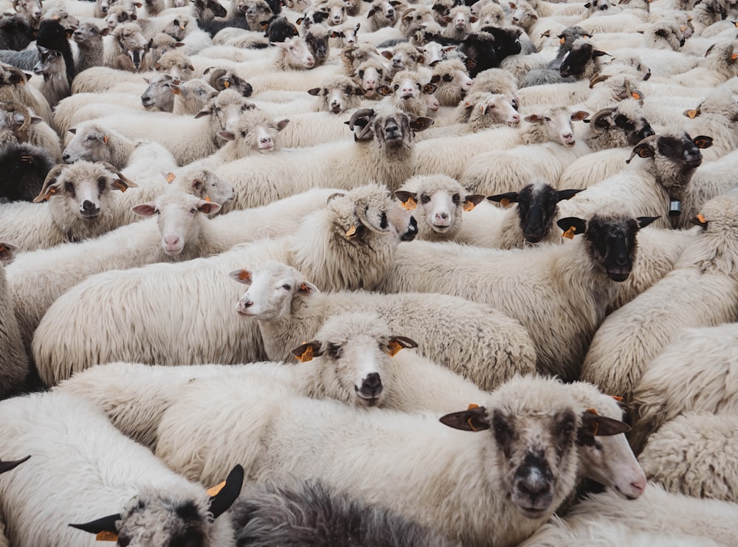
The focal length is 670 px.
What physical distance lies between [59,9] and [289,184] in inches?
229

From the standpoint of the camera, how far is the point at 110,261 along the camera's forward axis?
4.46 metres

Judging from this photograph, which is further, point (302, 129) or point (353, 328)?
point (302, 129)

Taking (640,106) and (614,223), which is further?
(640,106)

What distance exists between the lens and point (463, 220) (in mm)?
5340

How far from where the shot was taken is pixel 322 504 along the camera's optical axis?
99.1 inches

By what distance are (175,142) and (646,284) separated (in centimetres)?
469

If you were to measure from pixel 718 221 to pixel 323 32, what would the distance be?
606 centimetres

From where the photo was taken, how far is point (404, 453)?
2.85 meters

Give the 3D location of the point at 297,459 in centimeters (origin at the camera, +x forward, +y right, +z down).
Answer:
(292, -31, 81)

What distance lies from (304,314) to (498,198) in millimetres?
1786

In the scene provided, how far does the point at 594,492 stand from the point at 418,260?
199 centimetres

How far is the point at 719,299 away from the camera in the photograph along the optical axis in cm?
396

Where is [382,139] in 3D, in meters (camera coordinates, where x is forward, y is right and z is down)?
(5.69, 0.12, -1.15)

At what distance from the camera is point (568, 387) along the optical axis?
3.10 meters

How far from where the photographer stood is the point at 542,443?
250 centimetres

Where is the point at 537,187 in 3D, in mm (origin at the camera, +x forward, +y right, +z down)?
(4715, 1192, -605)

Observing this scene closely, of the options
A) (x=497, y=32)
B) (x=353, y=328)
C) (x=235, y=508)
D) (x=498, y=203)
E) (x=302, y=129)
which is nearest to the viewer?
(x=235, y=508)

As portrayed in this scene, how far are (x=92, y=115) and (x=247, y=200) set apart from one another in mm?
2852

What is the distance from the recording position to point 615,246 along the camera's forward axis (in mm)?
3965

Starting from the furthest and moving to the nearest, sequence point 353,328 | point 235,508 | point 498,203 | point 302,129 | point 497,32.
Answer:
point 497,32
point 302,129
point 498,203
point 353,328
point 235,508

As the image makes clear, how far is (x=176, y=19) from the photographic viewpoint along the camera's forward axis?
1073 centimetres

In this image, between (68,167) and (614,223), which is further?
(68,167)
